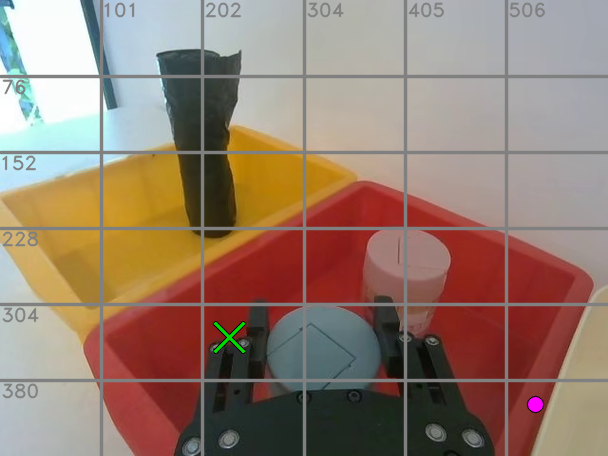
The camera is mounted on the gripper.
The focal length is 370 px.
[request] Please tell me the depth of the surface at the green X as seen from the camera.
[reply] About 10.0 inches
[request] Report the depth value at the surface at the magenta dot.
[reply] About 6.1 inches
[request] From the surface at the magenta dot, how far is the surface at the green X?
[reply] About 7.1 inches
